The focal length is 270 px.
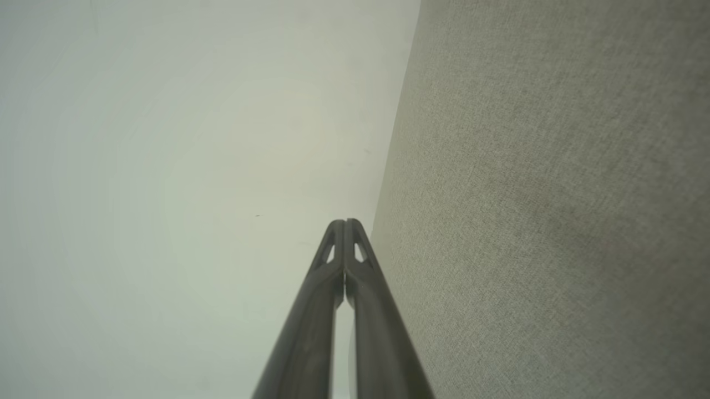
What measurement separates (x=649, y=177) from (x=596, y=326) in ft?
0.224

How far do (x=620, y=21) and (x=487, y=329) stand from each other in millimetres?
181

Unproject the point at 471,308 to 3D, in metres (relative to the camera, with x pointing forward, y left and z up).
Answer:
(0.200, -0.086, -0.066)

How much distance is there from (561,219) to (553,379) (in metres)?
0.084

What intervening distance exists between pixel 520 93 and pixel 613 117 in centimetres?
6.4

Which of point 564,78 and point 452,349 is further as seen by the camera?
point 452,349

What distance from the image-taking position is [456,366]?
0.212 metres

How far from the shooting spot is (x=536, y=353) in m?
0.147

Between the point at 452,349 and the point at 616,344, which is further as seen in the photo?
the point at 452,349

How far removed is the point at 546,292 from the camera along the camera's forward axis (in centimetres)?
14.4

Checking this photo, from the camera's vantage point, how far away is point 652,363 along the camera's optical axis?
9.8cm

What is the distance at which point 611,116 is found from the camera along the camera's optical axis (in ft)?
0.385

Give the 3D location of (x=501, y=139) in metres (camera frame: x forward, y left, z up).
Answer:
(0.182, -0.099, 0.055)

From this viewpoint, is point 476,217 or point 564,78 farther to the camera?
point 476,217

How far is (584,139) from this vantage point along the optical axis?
129mm

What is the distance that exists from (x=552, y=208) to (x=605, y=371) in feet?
0.262

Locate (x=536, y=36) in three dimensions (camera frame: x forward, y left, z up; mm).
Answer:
(159, -109, 112)

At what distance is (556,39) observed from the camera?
0.146 m

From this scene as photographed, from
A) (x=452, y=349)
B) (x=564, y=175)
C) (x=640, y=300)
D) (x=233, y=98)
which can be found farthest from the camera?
(x=233, y=98)

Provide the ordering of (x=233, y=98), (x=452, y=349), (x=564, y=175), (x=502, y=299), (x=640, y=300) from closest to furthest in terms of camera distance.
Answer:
1. (x=640, y=300)
2. (x=564, y=175)
3. (x=502, y=299)
4. (x=452, y=349)
5. (x=233, y=98)

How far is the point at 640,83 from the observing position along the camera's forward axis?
0.107 meters

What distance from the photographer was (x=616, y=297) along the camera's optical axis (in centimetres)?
11.2

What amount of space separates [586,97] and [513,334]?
13.6 centimetres
